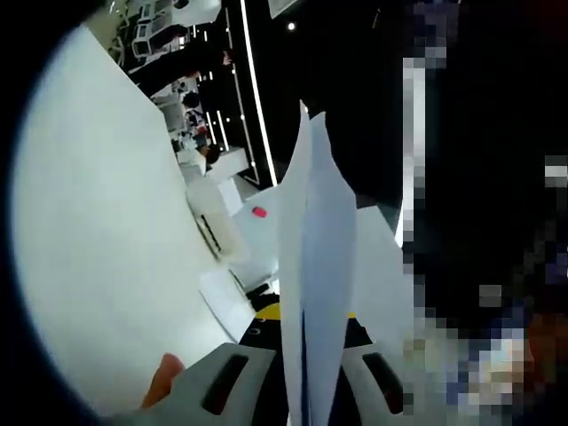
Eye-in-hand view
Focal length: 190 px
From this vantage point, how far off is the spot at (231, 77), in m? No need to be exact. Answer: The depth is 4.09 metres.
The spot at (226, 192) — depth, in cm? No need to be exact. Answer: The depth is 104 centimetres.
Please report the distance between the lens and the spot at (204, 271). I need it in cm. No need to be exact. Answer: 38 centimetres, roughly.
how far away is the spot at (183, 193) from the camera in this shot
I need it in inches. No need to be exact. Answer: About 25 inches from the camera.
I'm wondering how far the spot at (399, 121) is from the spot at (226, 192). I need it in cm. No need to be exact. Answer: I'd say 206 centimetres.
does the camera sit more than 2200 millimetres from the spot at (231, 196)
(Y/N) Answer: N
